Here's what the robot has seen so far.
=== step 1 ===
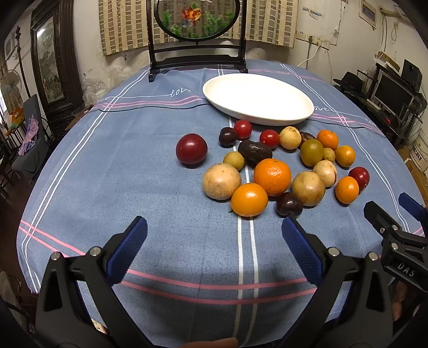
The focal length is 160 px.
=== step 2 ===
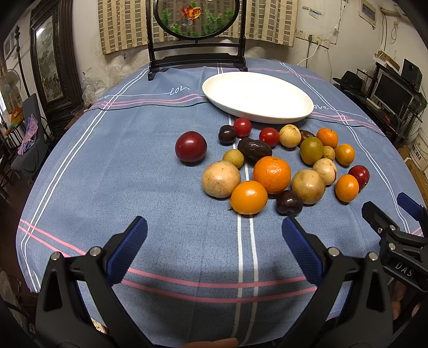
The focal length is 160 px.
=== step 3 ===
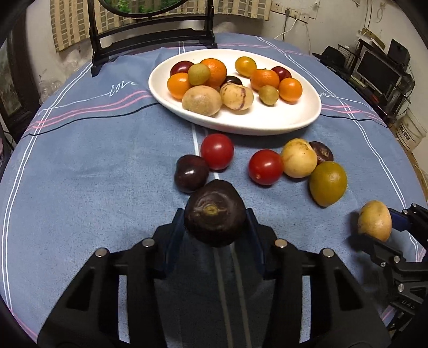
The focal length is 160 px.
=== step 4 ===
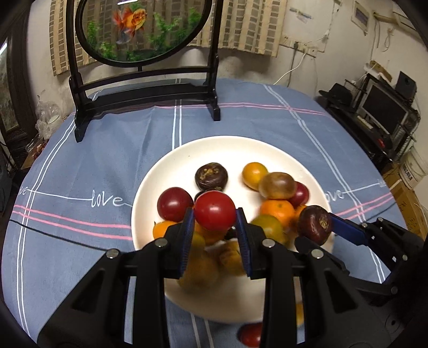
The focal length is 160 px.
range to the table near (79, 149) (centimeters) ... 26.3
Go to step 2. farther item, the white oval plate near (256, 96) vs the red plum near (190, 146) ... white oval plate
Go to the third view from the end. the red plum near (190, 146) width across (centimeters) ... 4.1
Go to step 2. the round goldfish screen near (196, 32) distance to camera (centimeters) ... 43.7
